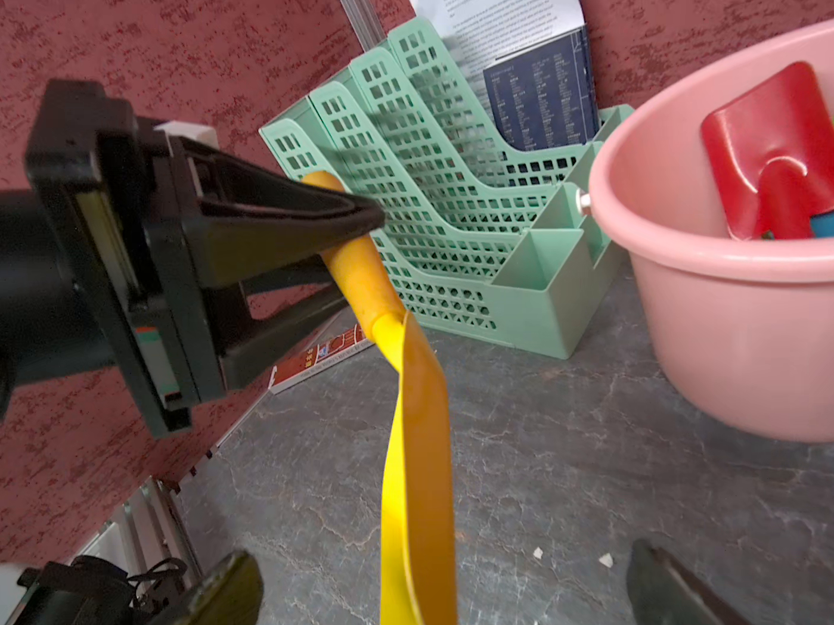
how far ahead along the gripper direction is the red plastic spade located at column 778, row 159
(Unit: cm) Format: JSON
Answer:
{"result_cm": 23.3}
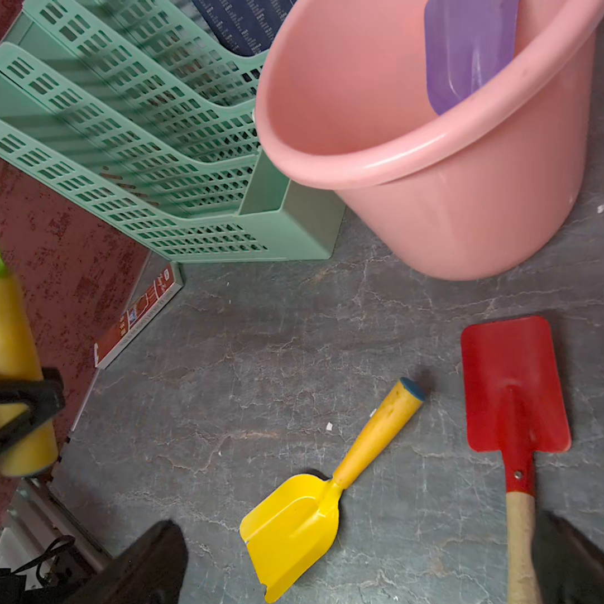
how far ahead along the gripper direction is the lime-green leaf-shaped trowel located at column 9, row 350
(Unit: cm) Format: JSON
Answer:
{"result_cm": 10.2}
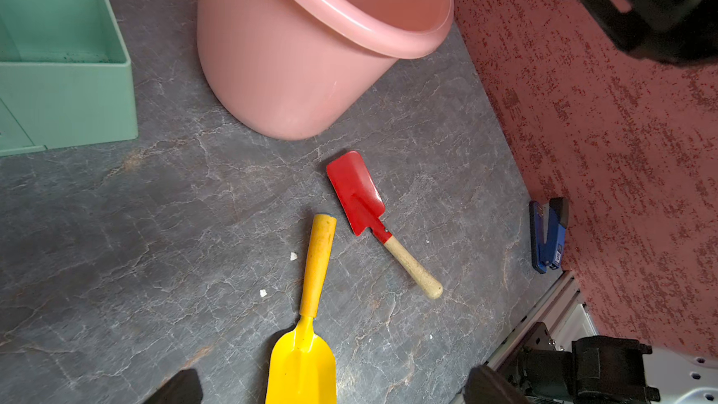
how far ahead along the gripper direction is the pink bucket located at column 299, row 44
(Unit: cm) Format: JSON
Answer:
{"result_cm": 16.6}
